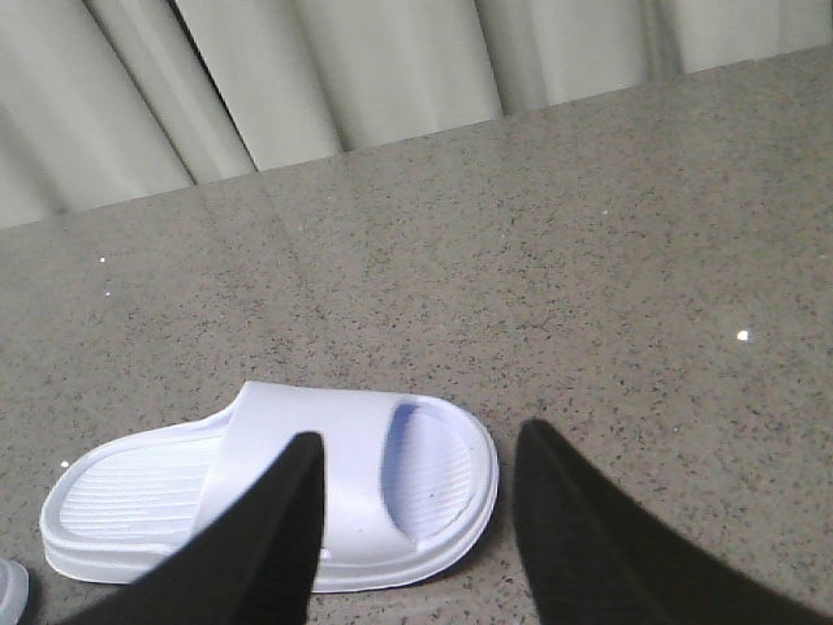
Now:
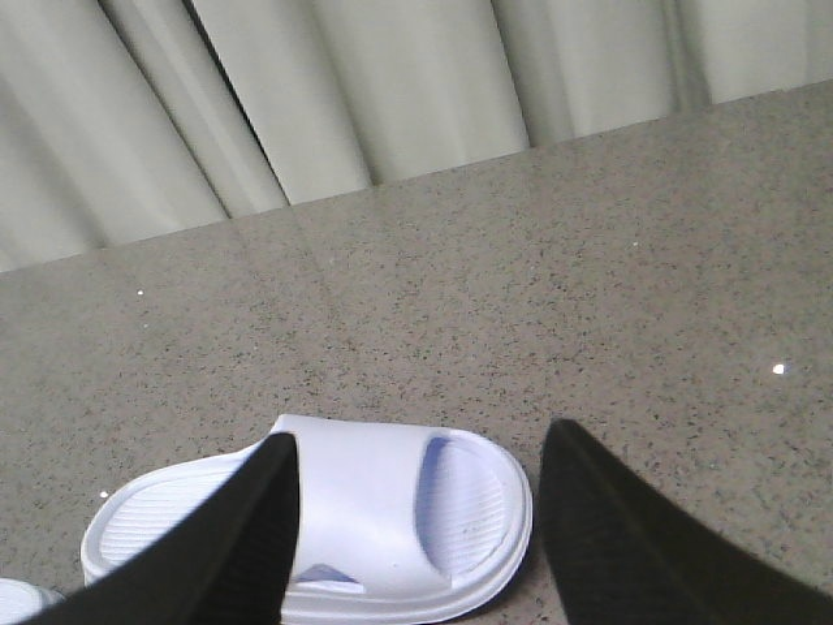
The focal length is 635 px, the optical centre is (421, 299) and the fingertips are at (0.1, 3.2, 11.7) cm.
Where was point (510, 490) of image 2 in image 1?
[477, 454]
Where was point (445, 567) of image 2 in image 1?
[411, 530]
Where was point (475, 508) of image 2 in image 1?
[442, 473]
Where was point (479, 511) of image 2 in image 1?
[446, 475]
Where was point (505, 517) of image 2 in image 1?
[471, 481]
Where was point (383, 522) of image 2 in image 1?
[349, 489]
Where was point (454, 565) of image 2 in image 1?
[421, 529]
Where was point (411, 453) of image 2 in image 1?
[379, 420]
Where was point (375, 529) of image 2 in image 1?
[341, 495]
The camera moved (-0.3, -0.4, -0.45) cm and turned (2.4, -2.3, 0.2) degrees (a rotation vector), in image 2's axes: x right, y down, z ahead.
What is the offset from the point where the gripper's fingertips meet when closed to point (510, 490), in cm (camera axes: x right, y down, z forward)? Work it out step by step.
Same point in image 1: (477, 454)
Lens distortion: small
With the camera's turn undone = (477, 454) rotated by (-2.4, 2.3, -0.2) degrees = (504, 483)
Parallax in y = 483 − 490 = -7 px, too small to triangulate
Estimated depth ≈ 28.9 cm
Right of the camera = (x − centre x) × depth / focal length = (510 − 421) × 28.9 / 635 = 4.1 cm
Down from the camera = (y − centre y) × depth / focal length = (490 − 299) × 28.9 / 635 = 8.7 cm
From the fingertips = (right, down, depth) − fingertips = (4.1, 8.7, 28.9) − (0.1, 3.2, 11.7) = (4.0, 5.5, 17.2) cm
Would closing now pinch that exact spot? no
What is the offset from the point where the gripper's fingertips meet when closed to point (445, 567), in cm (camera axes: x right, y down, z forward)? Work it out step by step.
Same point in image 1: (411, 530)
Lens distortion: small
With the camera's turn undone = (411, 530) rotated by (-2.4, 2.3, -0.2) degrees = (437, 561)
Parallax in x = 437 − 445 = -8 px, too small to triangulate
Estimated depth ≈ 27.0 cm
Right of the camera = (x − centre x) × depth / focal length = (445 − 421) × 27.0 / 635 = 1.0 cm
Down from the camera = (y − centre y) × depth / focal length = (567 − 299) × 27.0 / 635 = 11.4 cm
From the fingertips = (right, down, depth) − fingertips = (1.0, 11.4, 27.0) − (0.1, 3.2, 11.7) = (0.9, 8.2, 15.3) cm
Would closing now pinch that exact spot? no
